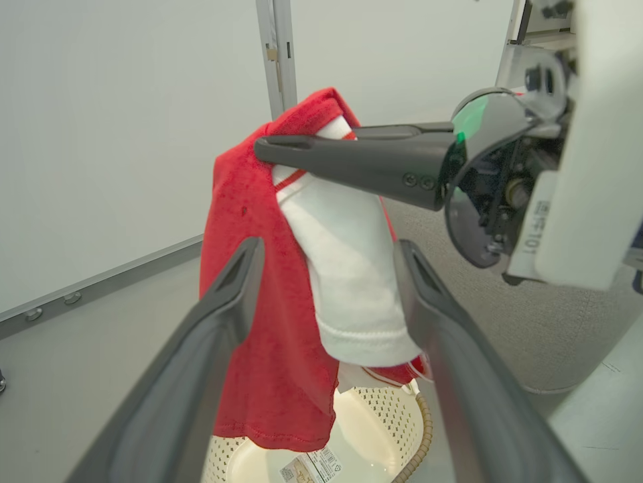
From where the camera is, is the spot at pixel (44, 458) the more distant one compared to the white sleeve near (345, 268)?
yes
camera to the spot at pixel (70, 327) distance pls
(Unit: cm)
I'd say 73.9cm.
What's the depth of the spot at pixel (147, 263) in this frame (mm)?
904mm from the camera.
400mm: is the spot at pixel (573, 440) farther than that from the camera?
yes
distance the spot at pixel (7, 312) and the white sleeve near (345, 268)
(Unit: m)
Somewhere around 0.889m.
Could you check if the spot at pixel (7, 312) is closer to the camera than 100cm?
yes
